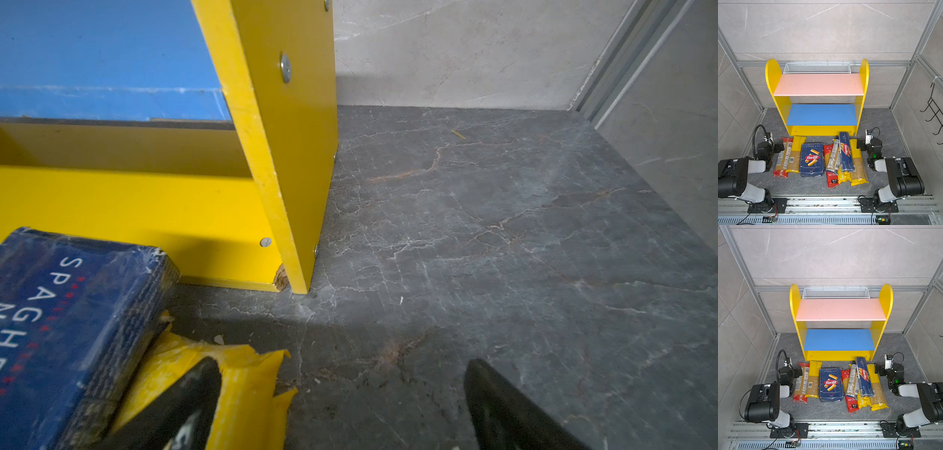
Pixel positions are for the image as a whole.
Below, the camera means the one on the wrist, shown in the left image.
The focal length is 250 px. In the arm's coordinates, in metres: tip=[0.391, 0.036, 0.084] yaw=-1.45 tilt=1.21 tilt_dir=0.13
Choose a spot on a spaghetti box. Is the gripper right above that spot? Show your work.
Spaghetti box: at (78, 312)
Spot straight below the gripper: (344, 408)
Error right in the picture ≈ -0.128 m
Error up in the picture ≈ 0.028 m
Picture right, in the arm's axes = (cos(yaw), sin(yaw)) = (cos(-1.45), sin(-1.45)) = (0.121, -0.993)
Picture up, in the arm's axes = (-sin(yaw), cos(yaw)) = (0.993, 0.121)
Move = error right × picture right + error up × picture up = -0.128 × (0.121, -0.993) + 0.028 × (0.993, 0.121) = (0.012, 0.130) m
Target = tip + move = (0.391, 0.036) + (0.012, 0.130) = (0.403, 0.166) m
Length of the move = √(0.012² + 0.130²) = 0.131 m
Lined up (within 0.02 m)? 0.131 ≥ 0.02, so no
